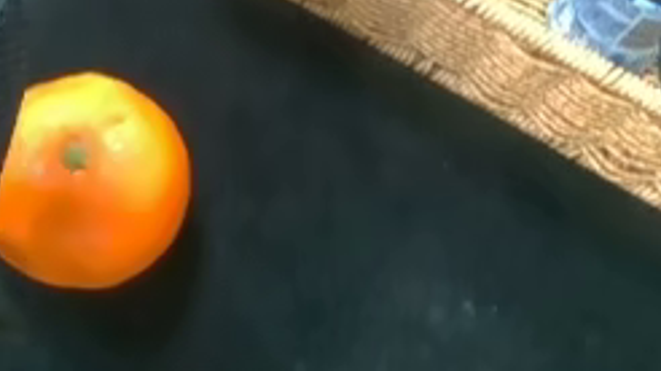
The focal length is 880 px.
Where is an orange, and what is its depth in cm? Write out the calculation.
Location: (90, 200)
Endpoints: (66, 286), (124, 85)
Apparent size = sqrt((124 - 66)^2 + (286 - 85)^2) = 209 px
Actual size ≈ 7.0 cm
Depth = focal length * actual size / apparent size = 880 * 7.0 / 209 = 29.5 cm
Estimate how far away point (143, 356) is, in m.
0.312
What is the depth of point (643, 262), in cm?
33.9
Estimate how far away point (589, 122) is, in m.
0.329
